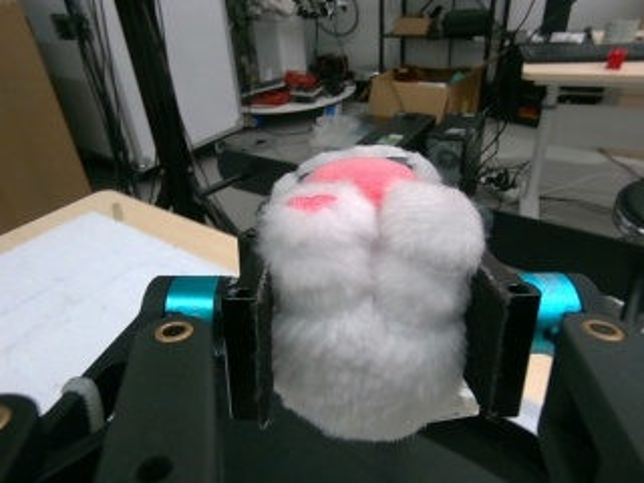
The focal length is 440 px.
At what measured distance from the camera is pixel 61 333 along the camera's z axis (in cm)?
42.3

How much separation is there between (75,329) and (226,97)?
221.1 cm

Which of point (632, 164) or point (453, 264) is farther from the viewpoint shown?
point (632, 164)

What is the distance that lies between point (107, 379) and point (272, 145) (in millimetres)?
2639

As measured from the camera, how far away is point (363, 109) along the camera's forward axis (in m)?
3.018

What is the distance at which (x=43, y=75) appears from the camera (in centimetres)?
167.3

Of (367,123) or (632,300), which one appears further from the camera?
(367,123)

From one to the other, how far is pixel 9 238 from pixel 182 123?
2.807 ft

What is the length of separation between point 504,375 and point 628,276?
11.6 cm

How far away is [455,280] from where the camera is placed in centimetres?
8.6

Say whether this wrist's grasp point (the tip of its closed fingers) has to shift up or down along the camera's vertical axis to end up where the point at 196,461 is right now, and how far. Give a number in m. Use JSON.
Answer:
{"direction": "down", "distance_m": 0.017}

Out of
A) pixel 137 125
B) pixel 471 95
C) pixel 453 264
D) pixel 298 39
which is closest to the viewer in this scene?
pixel 453 264

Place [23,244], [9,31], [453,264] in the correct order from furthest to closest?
[9,31]
[23,244]
[453,264]

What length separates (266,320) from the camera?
83mm

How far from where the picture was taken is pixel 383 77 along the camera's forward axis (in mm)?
2609

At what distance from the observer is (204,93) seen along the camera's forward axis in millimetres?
2300

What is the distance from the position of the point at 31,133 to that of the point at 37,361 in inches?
65.73

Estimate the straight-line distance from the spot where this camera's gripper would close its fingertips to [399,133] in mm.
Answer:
1601

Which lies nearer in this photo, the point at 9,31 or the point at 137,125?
the point at 9,31

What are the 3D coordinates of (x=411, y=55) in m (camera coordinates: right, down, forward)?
(0.634, -1.322, 3.102)

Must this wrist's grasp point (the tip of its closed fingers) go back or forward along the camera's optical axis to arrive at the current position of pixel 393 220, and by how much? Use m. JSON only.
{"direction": "back", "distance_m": 0.026}

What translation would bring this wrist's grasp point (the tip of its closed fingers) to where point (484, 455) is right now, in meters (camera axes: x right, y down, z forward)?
(0.101, 0.137, 0.180)

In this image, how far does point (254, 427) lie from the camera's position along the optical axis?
1.059 ft

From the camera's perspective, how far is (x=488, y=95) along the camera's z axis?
106.56 inches

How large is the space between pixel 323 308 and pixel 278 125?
295.6 centimetres

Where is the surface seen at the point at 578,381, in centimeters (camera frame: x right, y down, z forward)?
(3.6, 2.0, 6.2)

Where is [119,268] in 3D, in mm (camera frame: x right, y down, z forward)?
(-238, 32, 508)
